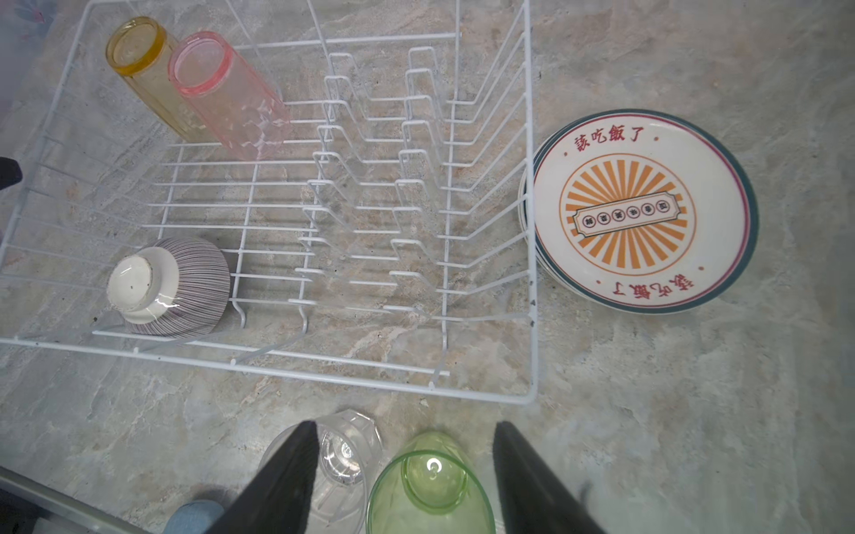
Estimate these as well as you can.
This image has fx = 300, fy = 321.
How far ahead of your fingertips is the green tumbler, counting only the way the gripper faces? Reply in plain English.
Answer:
Roughly 5.5cm ahead of the tips.
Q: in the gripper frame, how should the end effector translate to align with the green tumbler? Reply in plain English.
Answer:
Adjust 1.9cm right and 12.4cm down.
